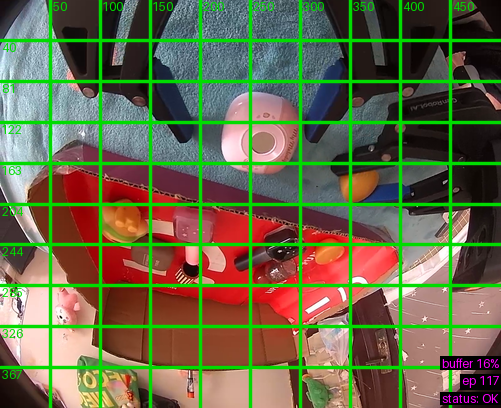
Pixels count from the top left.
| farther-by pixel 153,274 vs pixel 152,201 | 9 centimetres. |
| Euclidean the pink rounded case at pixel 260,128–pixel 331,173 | 8 centimetres. |
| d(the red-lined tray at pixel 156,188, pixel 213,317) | 29 centimetres. |
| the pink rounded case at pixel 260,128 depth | 10 centimetres. |
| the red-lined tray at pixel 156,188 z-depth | 10 centimetres. |
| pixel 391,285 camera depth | 58 centimetres. |
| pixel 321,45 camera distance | 9 centimetres. |
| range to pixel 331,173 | 15 centimetres. |
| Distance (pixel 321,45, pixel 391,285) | 91 centimetres. |
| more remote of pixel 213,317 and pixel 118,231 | Pixel 213,317. |
